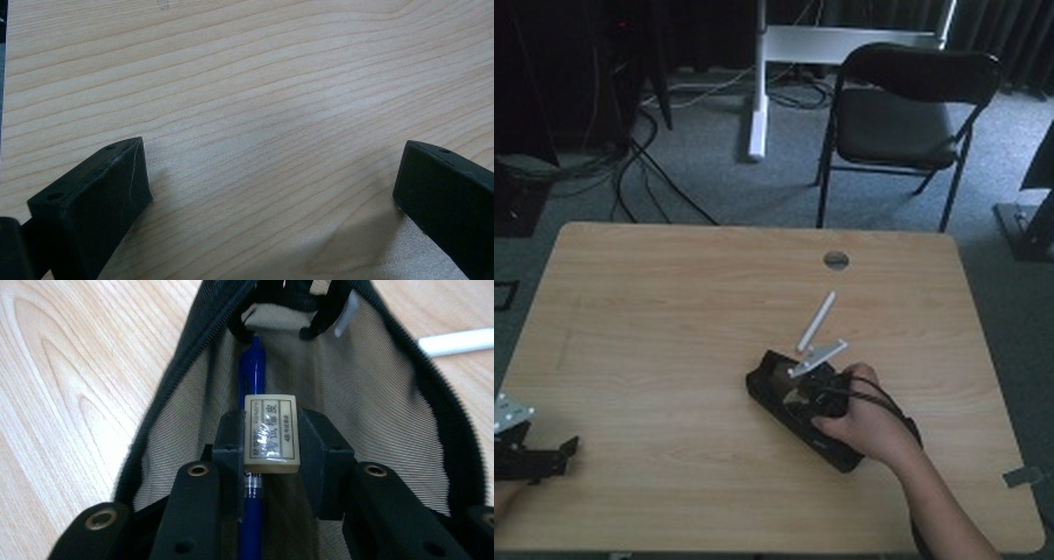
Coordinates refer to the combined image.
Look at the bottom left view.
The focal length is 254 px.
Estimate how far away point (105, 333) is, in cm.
16.4
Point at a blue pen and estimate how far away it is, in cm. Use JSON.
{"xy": [250, 385], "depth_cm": 14.7}
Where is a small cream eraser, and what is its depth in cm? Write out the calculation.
Position in the image: (271, 433)
Opposite edges: (271, 394), (271, 473)
Span in the image = 473 - 394 = 79 px
True span: about 3.2 cm
Depth = focal length * true span / span in the image = 254 * 3.2 / 79 = 10.3 cm
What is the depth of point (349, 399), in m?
0.153
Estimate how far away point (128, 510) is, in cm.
6.1
